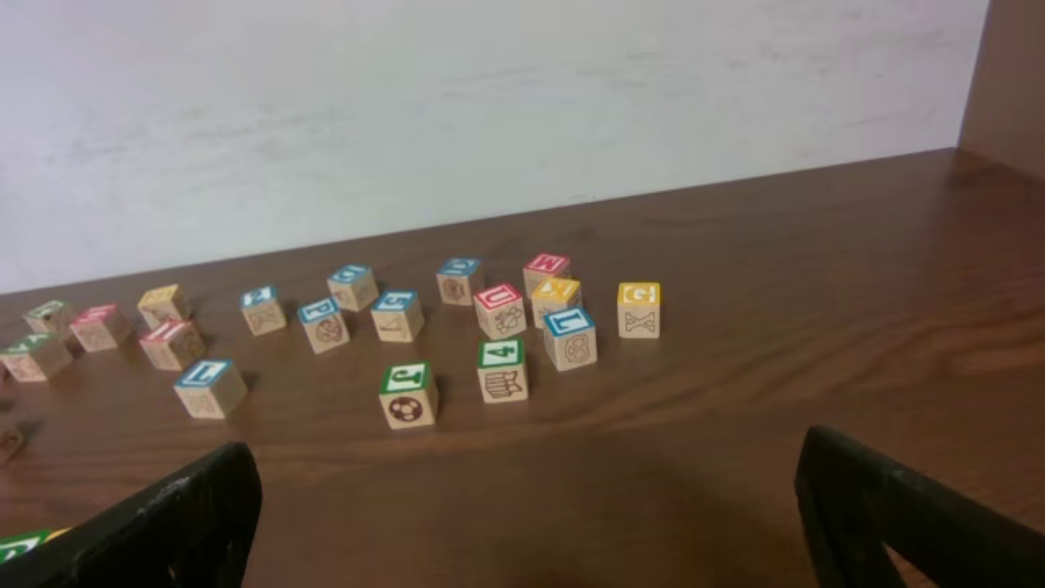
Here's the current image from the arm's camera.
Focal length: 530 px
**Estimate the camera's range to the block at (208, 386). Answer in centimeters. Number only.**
36.2

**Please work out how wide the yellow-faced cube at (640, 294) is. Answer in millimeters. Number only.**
30

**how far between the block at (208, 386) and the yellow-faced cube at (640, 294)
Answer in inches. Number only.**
12.2

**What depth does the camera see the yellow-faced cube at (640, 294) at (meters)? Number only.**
0.389

